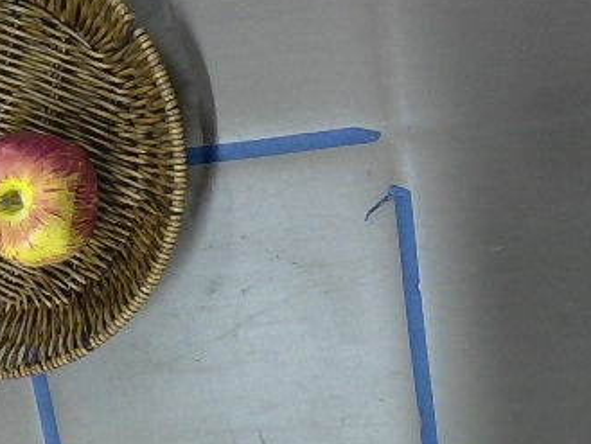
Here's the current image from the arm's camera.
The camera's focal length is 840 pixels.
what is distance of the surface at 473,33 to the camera 45.0cm.
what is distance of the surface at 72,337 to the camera 48.2cm.
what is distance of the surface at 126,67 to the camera 46.8cm.
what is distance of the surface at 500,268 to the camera 47.0cm.
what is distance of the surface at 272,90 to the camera 47.2cm.
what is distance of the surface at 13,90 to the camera 48.8cm.
